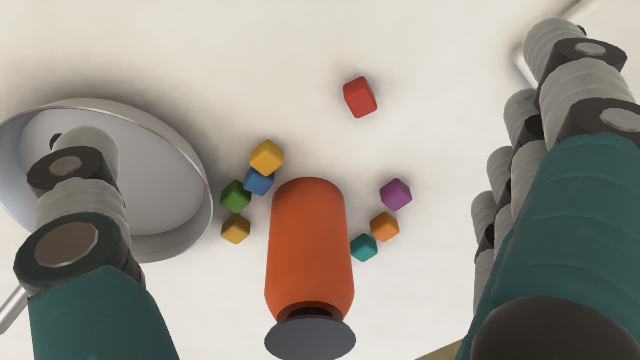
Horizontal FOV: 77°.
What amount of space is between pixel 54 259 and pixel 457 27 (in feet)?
1.043

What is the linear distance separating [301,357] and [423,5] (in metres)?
0.300

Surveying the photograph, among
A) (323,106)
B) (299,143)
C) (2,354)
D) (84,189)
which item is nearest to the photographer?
(84,189)

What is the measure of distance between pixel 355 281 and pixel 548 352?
515mm

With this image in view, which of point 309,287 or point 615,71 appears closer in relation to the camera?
point 615,71

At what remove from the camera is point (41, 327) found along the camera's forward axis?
0.265 ft

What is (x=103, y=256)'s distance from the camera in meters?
0.092

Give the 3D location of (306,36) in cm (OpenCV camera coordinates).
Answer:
(-1.1, -11.4, 32.2)

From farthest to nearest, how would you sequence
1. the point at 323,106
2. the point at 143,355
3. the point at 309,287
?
the point at 323,106
the point at 309,287
the point at 143,355

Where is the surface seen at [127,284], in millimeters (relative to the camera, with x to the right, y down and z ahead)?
(-42, 23, 89)

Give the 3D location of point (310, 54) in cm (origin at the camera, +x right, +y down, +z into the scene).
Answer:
(-0.8, -10.3, 33.2)

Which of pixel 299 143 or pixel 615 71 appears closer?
pixel 615 71

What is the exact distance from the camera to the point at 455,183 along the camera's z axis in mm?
432

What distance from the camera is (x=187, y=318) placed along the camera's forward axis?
0.589 meters

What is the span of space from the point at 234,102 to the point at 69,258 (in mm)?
283

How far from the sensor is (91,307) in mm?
81

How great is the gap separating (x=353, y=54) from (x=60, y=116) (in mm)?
262

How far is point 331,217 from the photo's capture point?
384mm

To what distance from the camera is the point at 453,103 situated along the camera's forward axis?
36.7 cm

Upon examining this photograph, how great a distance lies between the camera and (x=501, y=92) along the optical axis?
361 mm

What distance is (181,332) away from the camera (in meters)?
0.615

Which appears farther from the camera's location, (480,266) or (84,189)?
(480,266)
